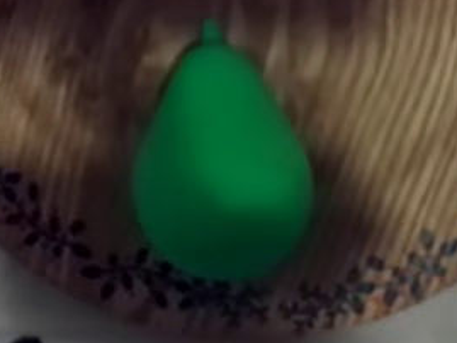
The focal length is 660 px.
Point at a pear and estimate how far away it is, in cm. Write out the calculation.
Position in the image: (221, 174)
Edge pixels: (190, 274), (264, 80)
Size in the image = √((264 - 190)² + (274 - 80)²) = 208 px
Actual size ≈ 6.9 cm
Distance from the camera = focal length × actual size / size in the image = 660 × 6.9 / 208 = 21.9 cm
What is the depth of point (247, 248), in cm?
21.2
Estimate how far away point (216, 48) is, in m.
0.218
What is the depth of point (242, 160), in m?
0.207
